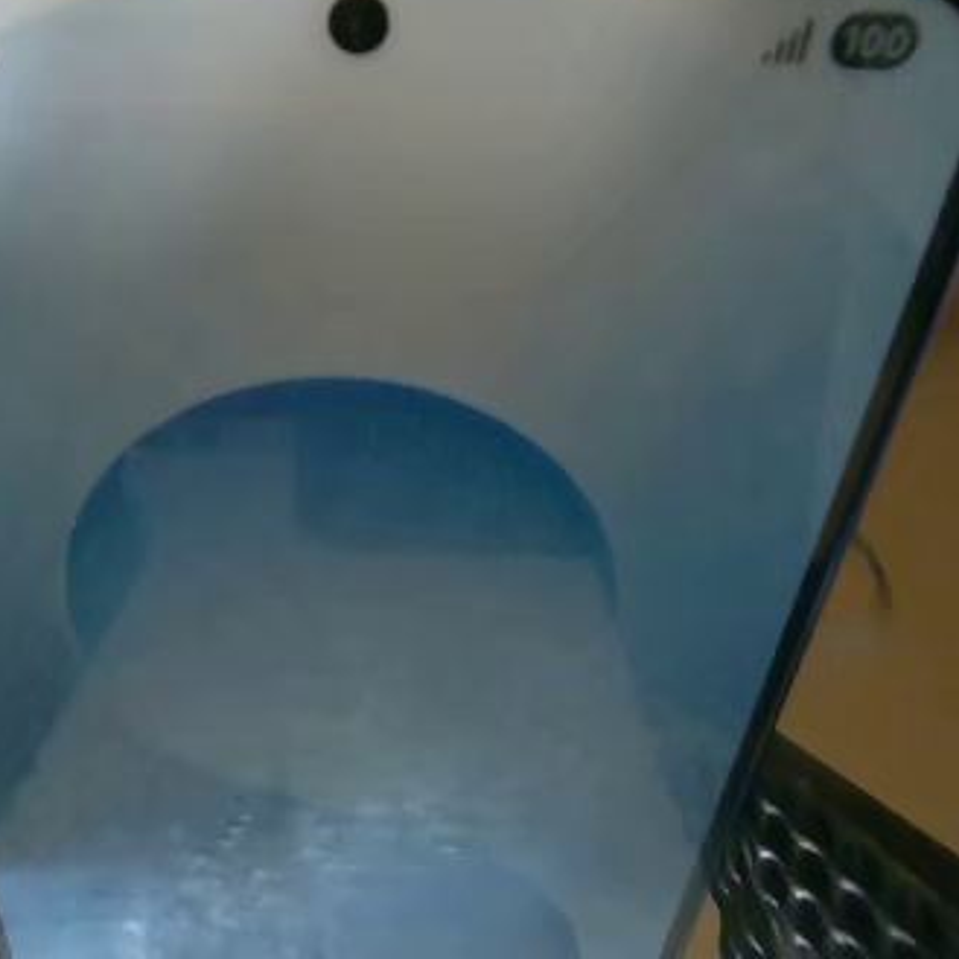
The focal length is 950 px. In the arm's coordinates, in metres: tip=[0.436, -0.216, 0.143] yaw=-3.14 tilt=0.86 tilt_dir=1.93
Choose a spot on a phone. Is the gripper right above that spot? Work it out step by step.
Phone: pixel (365, 255)
Where the gripper would land: (347, 771)
Offset right in the image ≈ 0.013 m
Offset up in the image ≈ 0.047 m
Image right, in the arm's axes = (cos(yaw), sin(yaw)) = (cos(-3.14), sin(-3.14)) = (-1.000, -0.002)
Image up, in the arm's axes = (-sin(yaw), cos(yaw)) = (0.002, -1.000)
Move = offset right × image right + offset up × image up = 0.013 × (-1.000, -0.002) + 0.047 × (0.002, -1.000) = (-0.013, -0.047) m
New position = tip + move = (0.436, -0.216) + (-0.013, -0.047) = (0.423, -0.263) m
Distance to move = √((-0.013)² + (-0.047)²) = 0.049 m
Lined up (within 0.02 m)? 0.049 ≥ 0.02, so no
